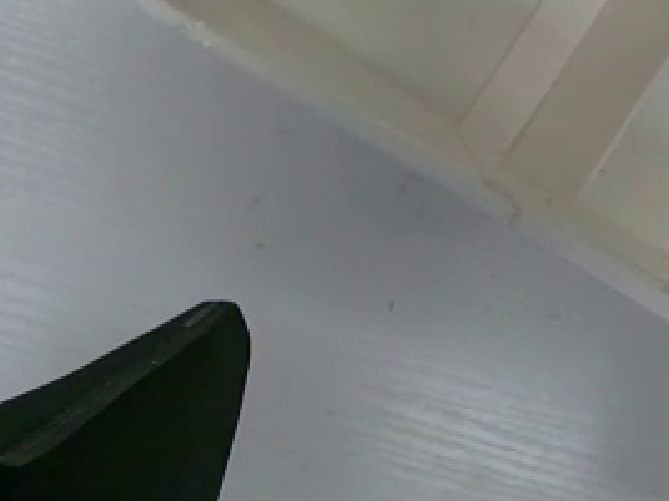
Tell me the distance from the viewpoint to the spot at <470, 322>. Give it in cm. -> 36.6 centimetres
From where this photo was taken, how far away is the spot at <136, 427> in cm? -> 11.6 centimetres
Camera distance of the spot at <161, 125> in cm? -> 32.9 centimetres
Can you tell how far the spot at <250, 402> is from the camera in cm? -> 36.6 centimetres
dist the spot at <545, 332> to the spot at <250, 275> in cm? -> 11.3 centimetres
what is distance of the spot at <545, 332> to the camera
Give it in cm. -> 37.1 centimetres
What is the depth value of the spot at <250, 275> in cm? -> 35.0 centimetres
Find the distance between the spot at <28, 183> and the camera. Give it in cm. -> 33.1 centimetres
